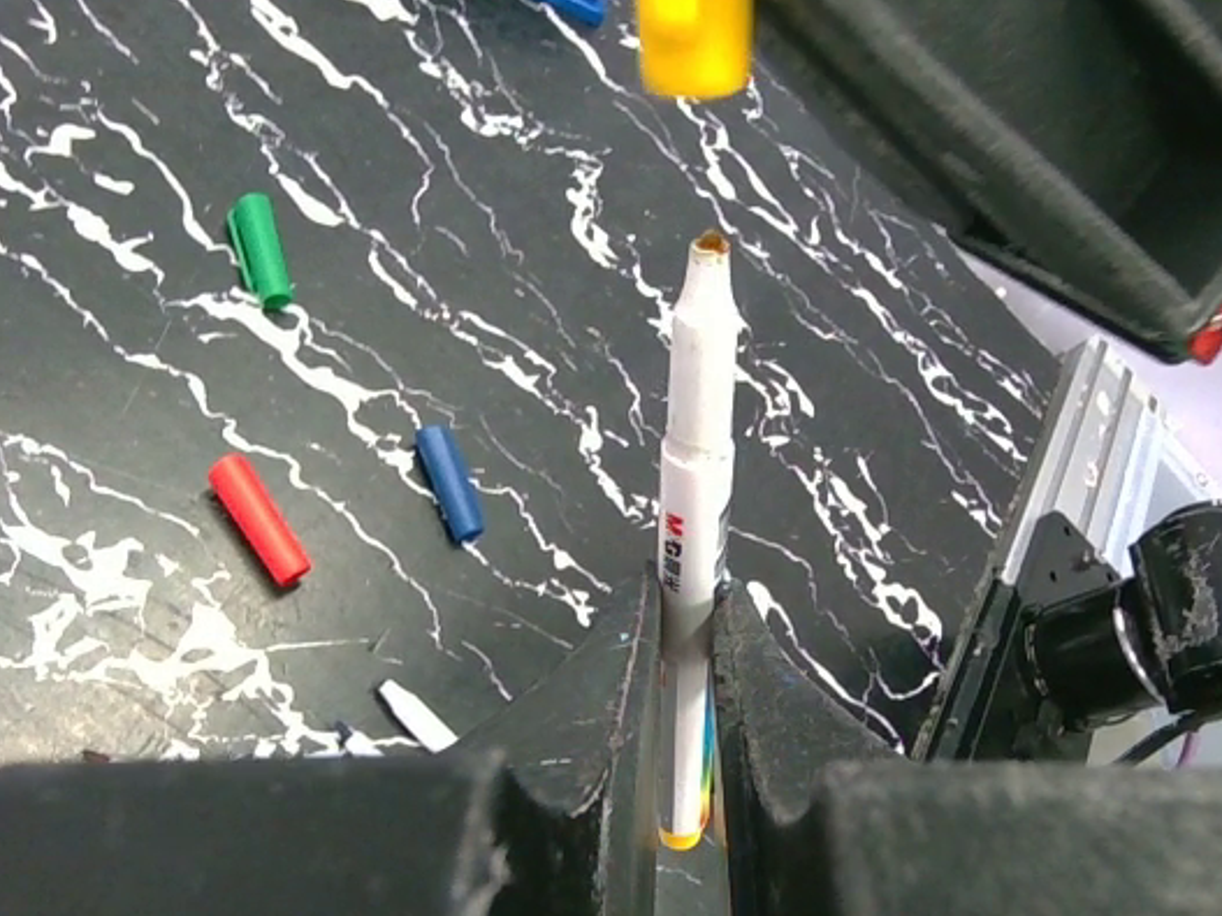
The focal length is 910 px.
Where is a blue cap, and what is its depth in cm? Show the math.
Location: (439, 451)
Edges: (429, 427), (474, 539)
Size in the image = √((474 - 429)² + (539 - 427)²) = 121 px
Real size ≈ 4.3 cm
Depth = focal length × real size / size in the image = 910 × 4.3 / 121 = 32.3 cm
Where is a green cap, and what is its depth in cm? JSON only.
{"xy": [253, 223], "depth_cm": 31.6}
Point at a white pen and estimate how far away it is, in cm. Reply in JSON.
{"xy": [706, 321], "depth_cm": 10.8}
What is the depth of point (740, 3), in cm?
8.2
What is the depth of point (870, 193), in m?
0.574
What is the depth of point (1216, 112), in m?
0.103
